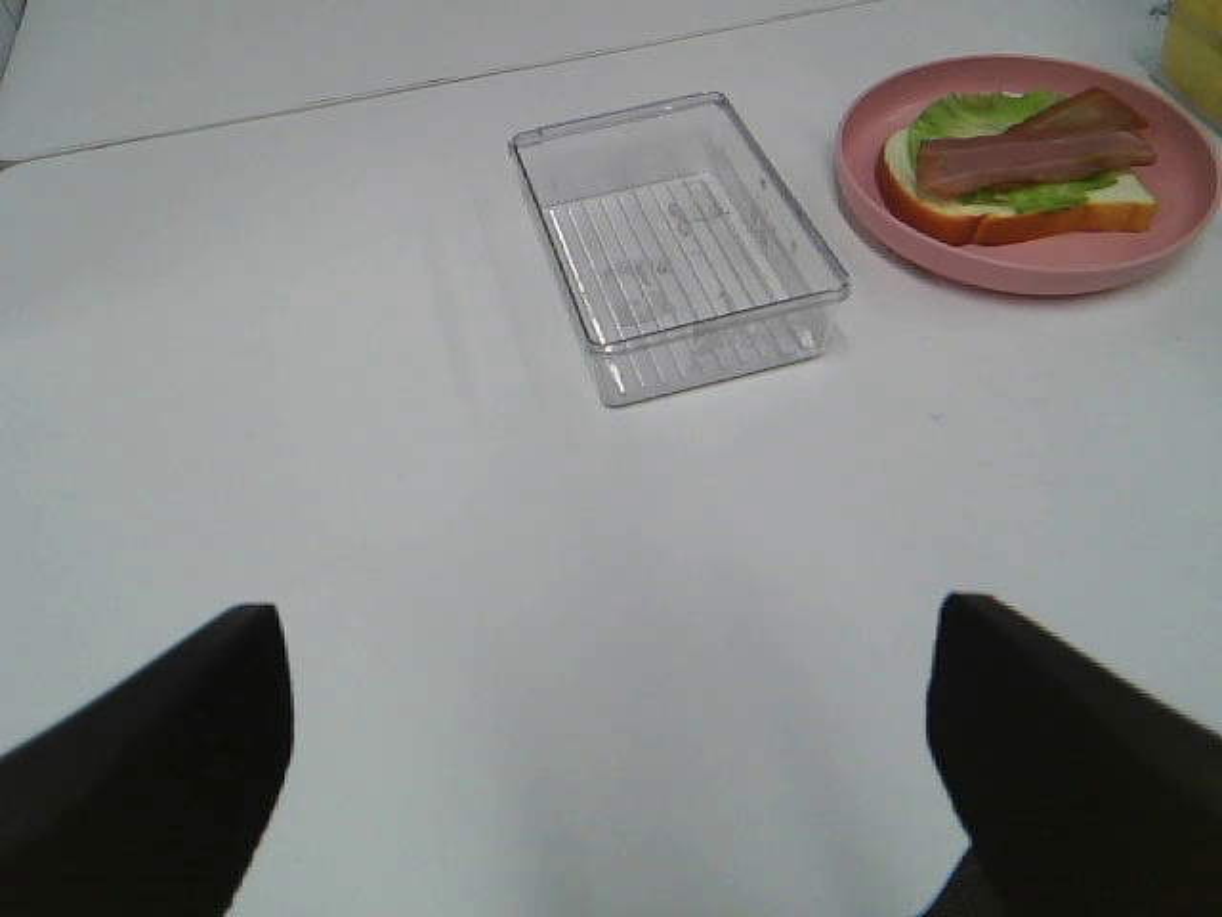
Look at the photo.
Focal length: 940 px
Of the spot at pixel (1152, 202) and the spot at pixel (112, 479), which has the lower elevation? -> The spot at pixel (112, 479)
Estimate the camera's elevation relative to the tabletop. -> 355 mm
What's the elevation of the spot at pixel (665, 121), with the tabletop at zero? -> 38 mm
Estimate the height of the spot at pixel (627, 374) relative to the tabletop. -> 16 mm
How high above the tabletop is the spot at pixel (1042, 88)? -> 20 mm
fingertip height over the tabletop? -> 243 mm
